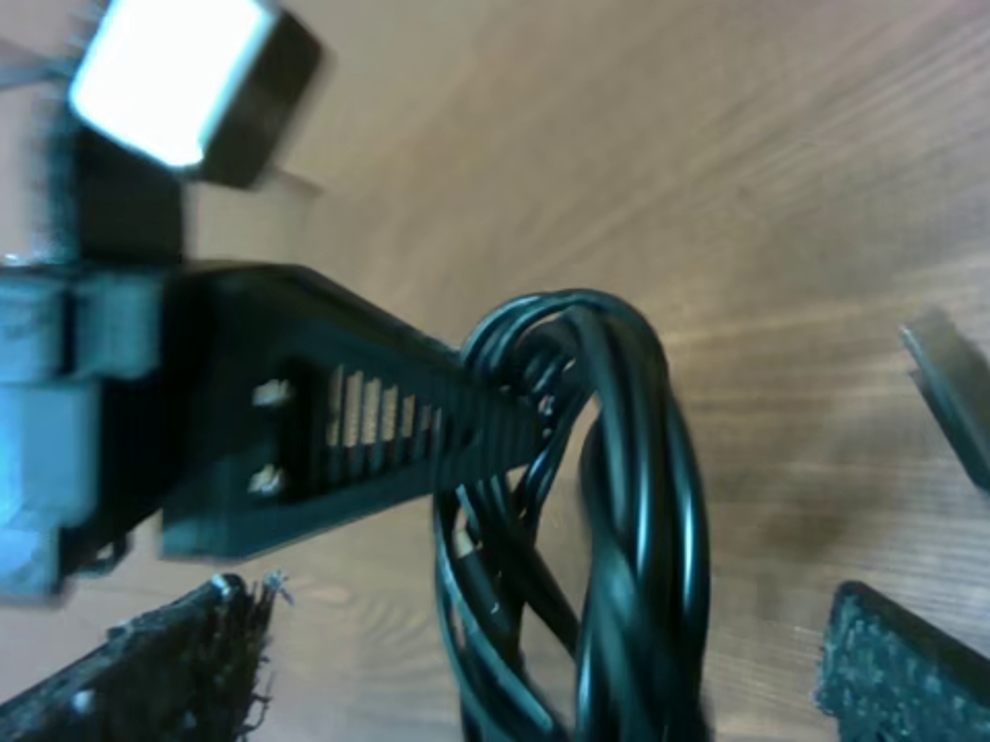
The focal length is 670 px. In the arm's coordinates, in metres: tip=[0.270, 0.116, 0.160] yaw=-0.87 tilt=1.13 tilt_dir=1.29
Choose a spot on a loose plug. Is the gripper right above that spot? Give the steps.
Loose plug: at (962, 382)
Where the gripper would land: (580, 615)
Error right in the image ~ 0.009 m
Error up in the image ~ 0.082 m
Image right, in the arm's axes = (cos(yaw), sin(yaw)) = (cos(-0.87), sin(-0.87)) = (0.645, -0.764)
Image up, in the arm's axes = (-sin(yaw), cos(yaw)) = (0.764, 0.645)
Move = error right * image right + error up * image up = 0.009 * (0.645, -0.764) + 0.082 * (0.764, 0.645) = (0.068, 0.046) m
New position = tip + move = (0.270, 0.116) + (0.068, 0.046) = (0.338, 0.162) m
Distance to move = sqrt(0.068**2 + 0.046**2) = 0.082 m
Lined up (within 0.02 m)? 0.082 >= 0.02, so no
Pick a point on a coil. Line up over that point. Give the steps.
Coil: at (625, 495)
Where the gripper would land: (580, 615)
Error right in the image ~ 0.007 m
Error up in the image ~ 0.016 m
Image right, in the arm's axes = (cos(yaw), sin(yaw)) = (cos(-0.87), sin(-0.87)) = (0.645, -0.764)
Image up, in the arm's axes = (-sin(yaw), cos(yaw)) = (0.764, 0.645)
Move = error right * image right + error up * image up = 0.007 * (0.645, -0.764) + 0.016 * (0.764, 0.645) = (0.017, 0.005) m
New position = tip + move = (0.270, 0.116) + (0.017, 0.005) = (0.287, 0.121) m
Distance to move = sqrt(0.017**2 + 0.005**2) = 0.018 m
Lined up before moving (within 0.02 m)? 0.018 < 0.02, so yes
